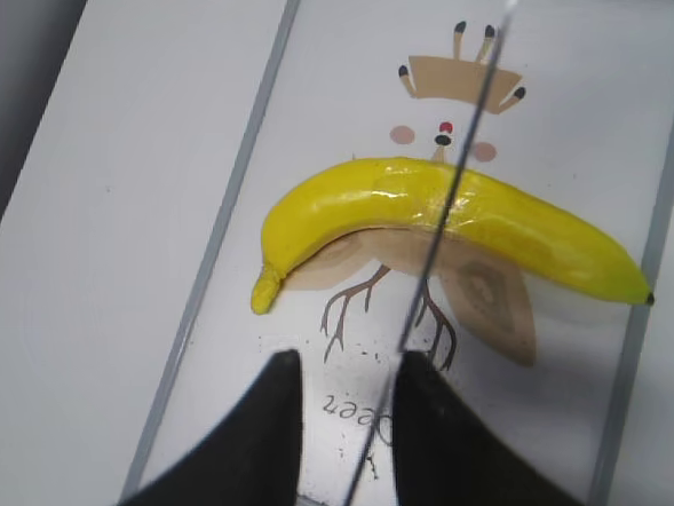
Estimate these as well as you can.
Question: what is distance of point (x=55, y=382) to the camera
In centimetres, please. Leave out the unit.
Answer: 32.0

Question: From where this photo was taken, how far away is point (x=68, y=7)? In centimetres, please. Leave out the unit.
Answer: 37.9

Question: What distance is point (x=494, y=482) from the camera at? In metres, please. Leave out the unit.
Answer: 0.073

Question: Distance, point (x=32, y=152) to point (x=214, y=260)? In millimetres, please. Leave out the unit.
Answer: 138

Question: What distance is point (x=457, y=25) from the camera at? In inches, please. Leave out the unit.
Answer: 11.6

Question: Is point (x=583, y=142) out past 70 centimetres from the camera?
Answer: no

